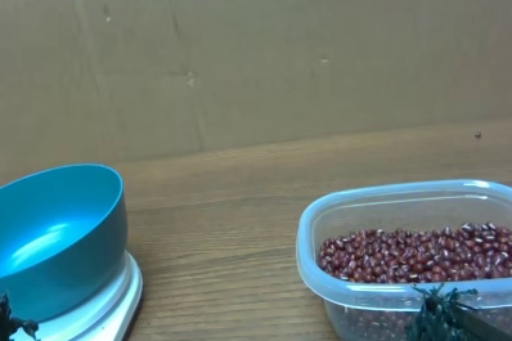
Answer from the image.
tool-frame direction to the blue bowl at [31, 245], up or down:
down
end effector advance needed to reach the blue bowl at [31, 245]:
26.4cm
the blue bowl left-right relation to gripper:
left
